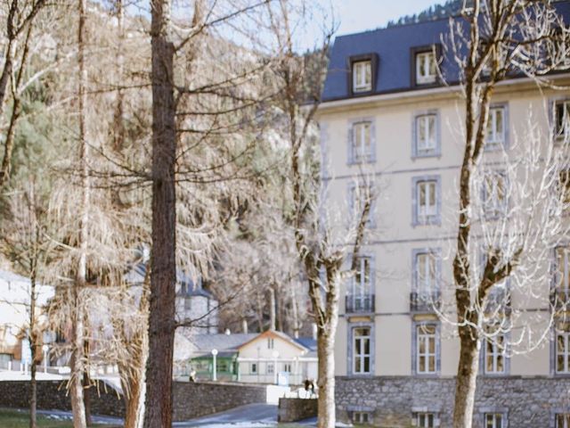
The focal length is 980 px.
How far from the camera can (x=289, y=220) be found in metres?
42.7

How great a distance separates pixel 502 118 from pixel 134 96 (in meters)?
18.0

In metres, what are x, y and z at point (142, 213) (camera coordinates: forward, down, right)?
(18.61, -0.01, -2.68)

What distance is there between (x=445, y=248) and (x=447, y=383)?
4.54 m

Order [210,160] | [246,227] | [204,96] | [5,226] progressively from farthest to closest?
[246,227] → [5,226] → [210,160] → [204,96]

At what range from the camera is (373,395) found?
3403 cm

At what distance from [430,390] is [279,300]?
3419 centimetres

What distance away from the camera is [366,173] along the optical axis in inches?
1300

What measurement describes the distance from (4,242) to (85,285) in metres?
2.70

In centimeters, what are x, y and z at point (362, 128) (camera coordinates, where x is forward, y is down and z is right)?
(3525, -304, 276)

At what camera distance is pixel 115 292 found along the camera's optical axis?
18.2 m

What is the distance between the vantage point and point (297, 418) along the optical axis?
32.2 meters

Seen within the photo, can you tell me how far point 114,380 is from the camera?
38406 mm

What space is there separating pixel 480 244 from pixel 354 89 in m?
7.24

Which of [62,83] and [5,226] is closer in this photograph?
[62,83]

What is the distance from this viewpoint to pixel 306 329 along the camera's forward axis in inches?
2795

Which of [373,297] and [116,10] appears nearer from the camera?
[116,10]

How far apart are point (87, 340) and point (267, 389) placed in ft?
78.8

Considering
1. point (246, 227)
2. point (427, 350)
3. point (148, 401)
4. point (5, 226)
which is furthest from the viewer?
point (246, 227)

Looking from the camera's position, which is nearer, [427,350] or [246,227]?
[427,350]

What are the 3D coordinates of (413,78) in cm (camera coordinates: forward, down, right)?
(3409, -467, 446)

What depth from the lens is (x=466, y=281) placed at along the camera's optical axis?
51.3 feet

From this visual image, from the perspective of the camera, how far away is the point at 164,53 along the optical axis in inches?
408
